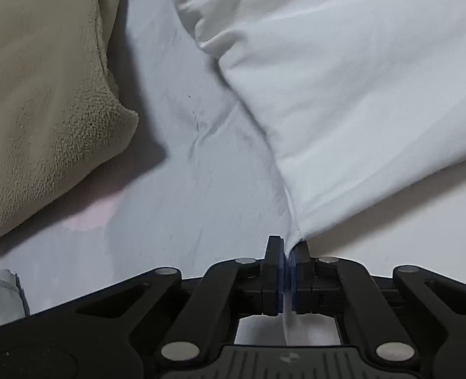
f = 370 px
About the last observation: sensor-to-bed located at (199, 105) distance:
24.0 centimetres
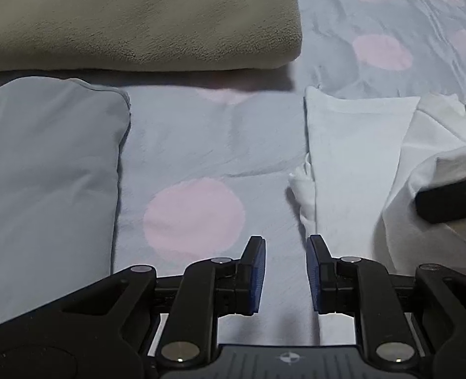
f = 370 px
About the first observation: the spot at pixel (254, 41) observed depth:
22.0 centimetres
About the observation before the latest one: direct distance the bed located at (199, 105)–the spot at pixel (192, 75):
2.9 centimetres
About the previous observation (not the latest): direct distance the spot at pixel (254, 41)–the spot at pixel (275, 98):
4.5 centimetres
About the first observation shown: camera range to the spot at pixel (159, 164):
23.2 centimetres
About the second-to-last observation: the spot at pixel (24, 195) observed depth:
21.7 centimetres
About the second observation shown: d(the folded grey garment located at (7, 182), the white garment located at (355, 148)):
28.1 centimetres
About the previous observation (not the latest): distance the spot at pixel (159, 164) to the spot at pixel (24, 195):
9.7 centimetres
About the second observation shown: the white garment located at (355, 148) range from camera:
28.5 centimetres
